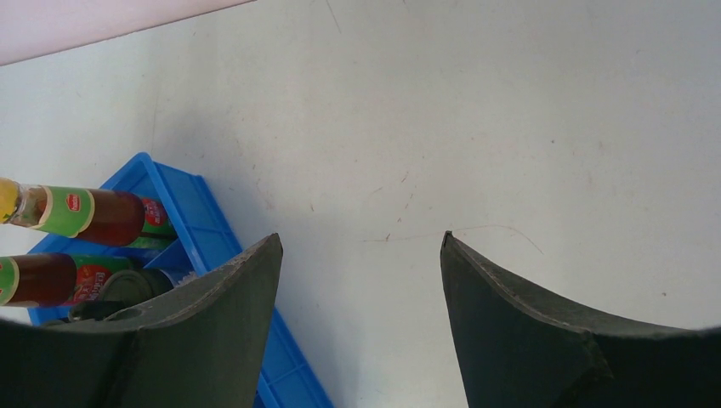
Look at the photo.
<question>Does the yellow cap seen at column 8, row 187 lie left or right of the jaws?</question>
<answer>Left.</answer>
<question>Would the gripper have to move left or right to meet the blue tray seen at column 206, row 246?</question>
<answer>Left.</answer>
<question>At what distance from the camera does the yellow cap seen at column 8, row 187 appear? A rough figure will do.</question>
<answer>25 cm.</answer>
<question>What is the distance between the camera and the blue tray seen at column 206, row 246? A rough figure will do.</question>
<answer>35 cm.</answer>
